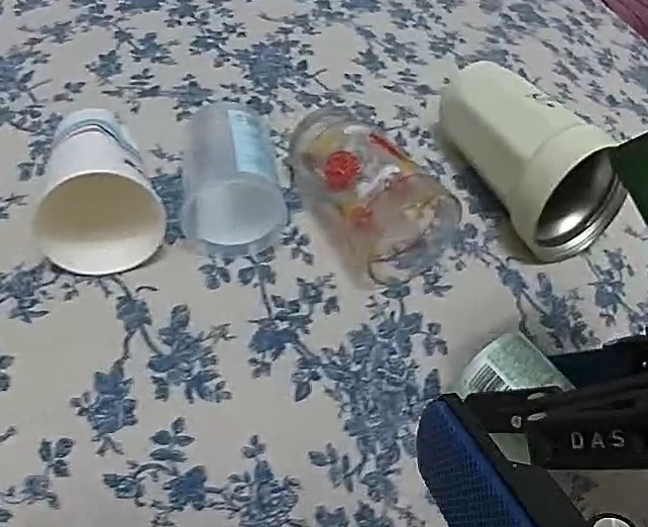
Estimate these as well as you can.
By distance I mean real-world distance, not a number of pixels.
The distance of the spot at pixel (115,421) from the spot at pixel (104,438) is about 1 cm.
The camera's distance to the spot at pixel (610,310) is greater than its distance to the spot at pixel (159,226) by 6 cm.
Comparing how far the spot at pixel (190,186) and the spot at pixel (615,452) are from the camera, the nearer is the spot at pixel (615,452).
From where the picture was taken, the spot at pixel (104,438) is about 27 cm away.
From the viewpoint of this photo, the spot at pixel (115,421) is 27 cm away.
